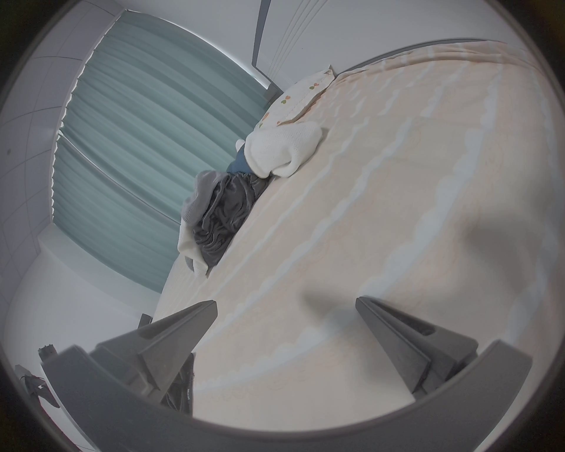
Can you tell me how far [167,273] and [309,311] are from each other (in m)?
2.65

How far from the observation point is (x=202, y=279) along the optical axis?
1.187 feet

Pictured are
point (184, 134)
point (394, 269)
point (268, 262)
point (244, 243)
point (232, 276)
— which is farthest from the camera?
point (184, 134)

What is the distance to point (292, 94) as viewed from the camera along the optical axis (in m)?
0.50

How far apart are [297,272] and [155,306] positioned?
3.04 metres

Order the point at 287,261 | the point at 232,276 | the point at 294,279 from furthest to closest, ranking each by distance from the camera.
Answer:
1. the point at 232,276
2. the point at 287,261
3. the point at 294,279

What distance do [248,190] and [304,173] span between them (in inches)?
5.58

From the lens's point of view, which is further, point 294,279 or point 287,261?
point 287,261

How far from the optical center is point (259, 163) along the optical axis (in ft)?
0.91

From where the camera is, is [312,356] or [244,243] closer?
[312,356]

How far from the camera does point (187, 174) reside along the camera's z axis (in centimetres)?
137.2

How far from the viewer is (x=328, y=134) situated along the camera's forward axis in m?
0.25

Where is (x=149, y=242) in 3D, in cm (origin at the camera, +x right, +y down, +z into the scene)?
(-176.0, 22.0, 162.9)

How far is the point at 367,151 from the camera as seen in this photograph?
153 millimetres

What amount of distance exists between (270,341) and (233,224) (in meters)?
0.25

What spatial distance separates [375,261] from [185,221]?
1.108 feet

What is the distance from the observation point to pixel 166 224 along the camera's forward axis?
1580 millimetres

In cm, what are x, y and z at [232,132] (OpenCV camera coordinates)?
(-47.2, -90.0, 129.4)

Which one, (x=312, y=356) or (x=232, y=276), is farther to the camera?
(x=232, y=276)

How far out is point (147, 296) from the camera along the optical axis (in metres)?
1.91

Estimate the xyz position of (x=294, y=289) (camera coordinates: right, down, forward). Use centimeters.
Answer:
(1.2, 5.9, 13.6)

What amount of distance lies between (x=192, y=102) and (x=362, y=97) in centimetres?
152.9

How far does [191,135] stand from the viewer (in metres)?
1.19
